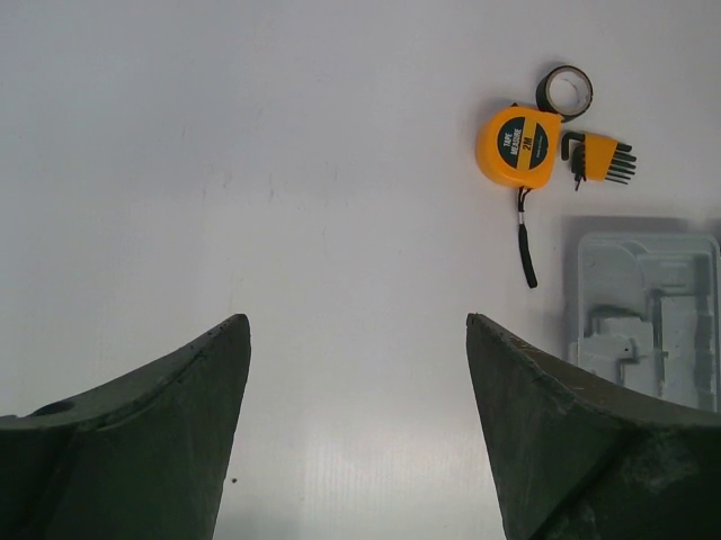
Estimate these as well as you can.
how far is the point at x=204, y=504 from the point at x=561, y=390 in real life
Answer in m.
about 0.087 m
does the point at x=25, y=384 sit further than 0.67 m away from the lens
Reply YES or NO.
NO
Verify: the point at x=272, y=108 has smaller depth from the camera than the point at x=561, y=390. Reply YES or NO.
NO
